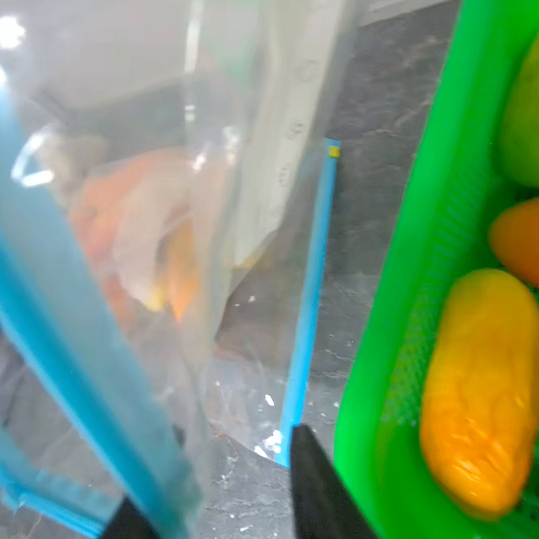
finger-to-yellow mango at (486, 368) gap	148 millimetres
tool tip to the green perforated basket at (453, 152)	179 millimetres
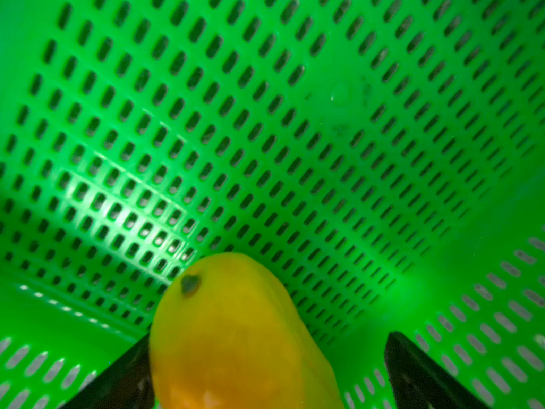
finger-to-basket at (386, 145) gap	88 millimetres
